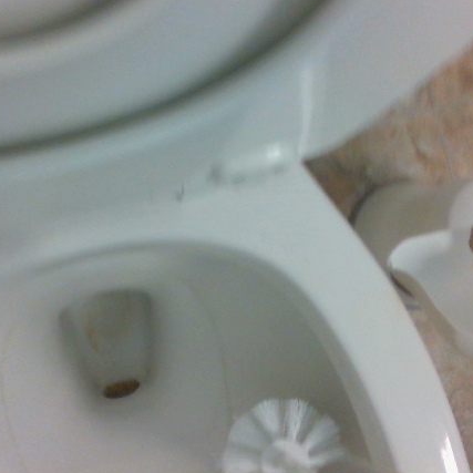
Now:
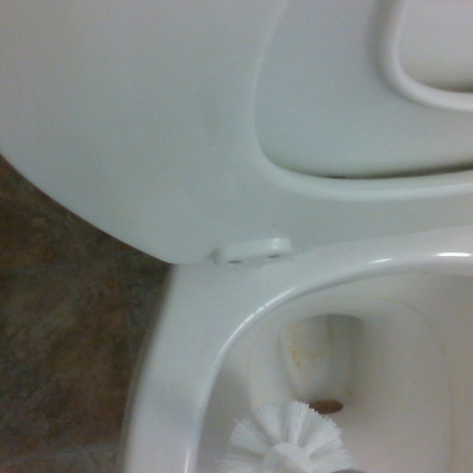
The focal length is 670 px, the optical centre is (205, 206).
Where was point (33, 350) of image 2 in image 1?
out of view
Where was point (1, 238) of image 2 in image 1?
out of view
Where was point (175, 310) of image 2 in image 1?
out of view
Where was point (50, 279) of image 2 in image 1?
out of view
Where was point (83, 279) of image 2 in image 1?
out of view
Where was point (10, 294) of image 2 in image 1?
out of view
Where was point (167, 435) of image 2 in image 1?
out of view
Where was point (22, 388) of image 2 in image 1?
out of view
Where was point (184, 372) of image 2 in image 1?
out of view
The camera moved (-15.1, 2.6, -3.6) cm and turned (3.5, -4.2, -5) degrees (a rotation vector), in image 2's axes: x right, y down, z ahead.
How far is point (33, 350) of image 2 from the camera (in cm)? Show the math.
In image 1: out of view, so can't triangulate
Estimated depth ≈ 73.0 cm
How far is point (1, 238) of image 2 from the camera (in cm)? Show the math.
In image 1: out of view, so can't triangulate
Estimated depth ≈ 74.3 cm
